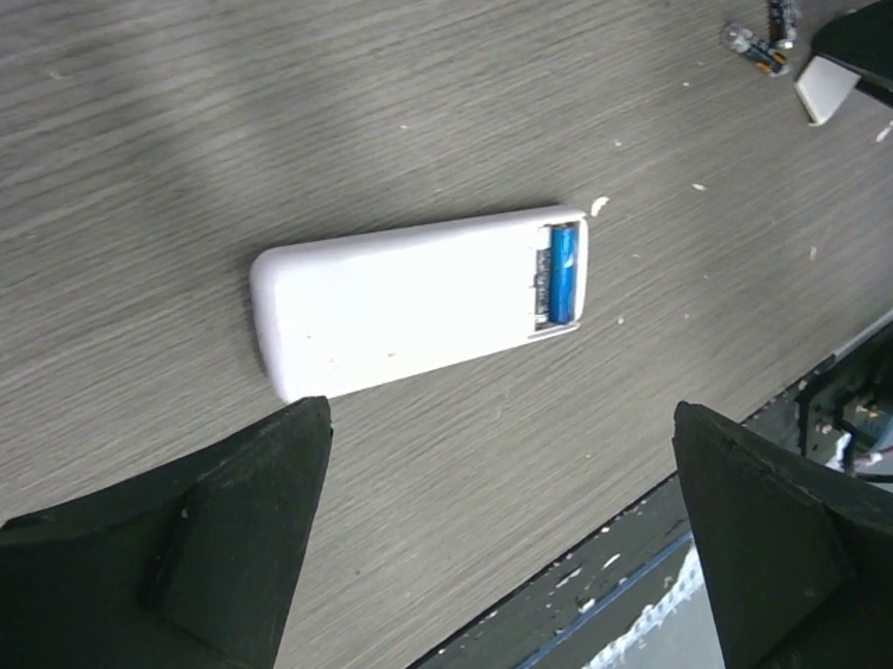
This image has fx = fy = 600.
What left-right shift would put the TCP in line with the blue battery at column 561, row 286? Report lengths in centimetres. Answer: Right by 2.5 centimetres
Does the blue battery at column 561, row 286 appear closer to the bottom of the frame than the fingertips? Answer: No
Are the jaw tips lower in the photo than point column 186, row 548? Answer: No
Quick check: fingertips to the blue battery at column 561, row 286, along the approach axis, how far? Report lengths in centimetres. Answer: Around 9.8 centimetres
